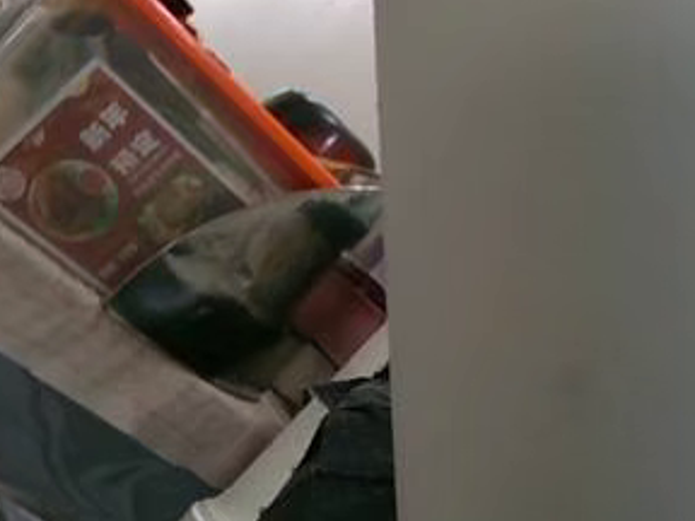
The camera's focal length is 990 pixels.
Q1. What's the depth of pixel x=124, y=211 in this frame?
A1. 113.6 cm

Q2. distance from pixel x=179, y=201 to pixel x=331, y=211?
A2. 18.5 cm

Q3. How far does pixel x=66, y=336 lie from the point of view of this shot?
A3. 111.7 cm

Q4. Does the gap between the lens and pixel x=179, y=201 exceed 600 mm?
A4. Yep

